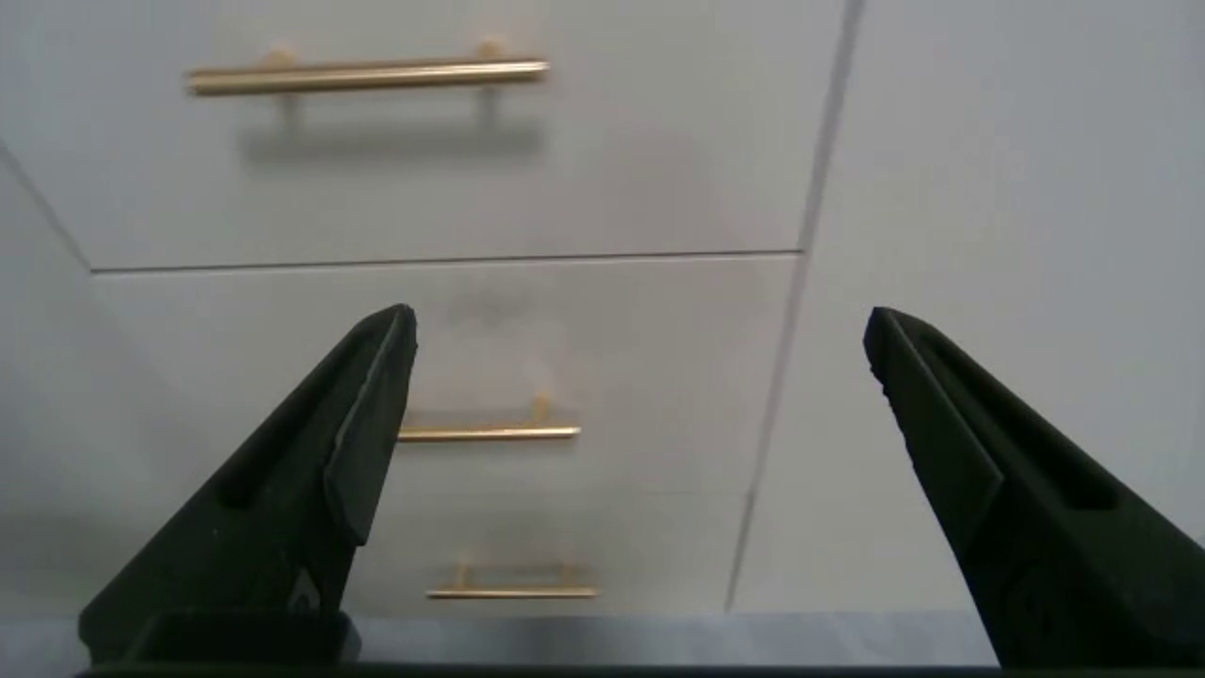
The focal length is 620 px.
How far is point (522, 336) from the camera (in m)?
0.36
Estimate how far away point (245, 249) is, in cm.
32.2
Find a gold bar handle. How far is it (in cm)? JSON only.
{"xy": [273, 78], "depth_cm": 23.6}
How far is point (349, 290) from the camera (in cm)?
34.1
